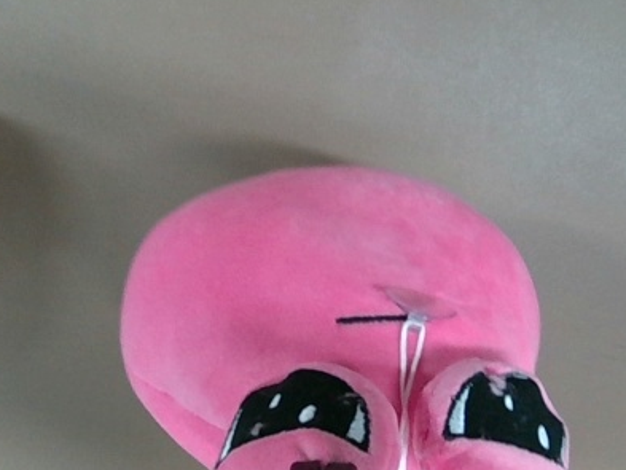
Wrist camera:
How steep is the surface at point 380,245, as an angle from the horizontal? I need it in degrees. 75
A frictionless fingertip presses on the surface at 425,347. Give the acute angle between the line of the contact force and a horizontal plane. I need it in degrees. 42
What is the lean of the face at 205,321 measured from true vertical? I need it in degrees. 33
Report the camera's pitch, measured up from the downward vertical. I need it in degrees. 14
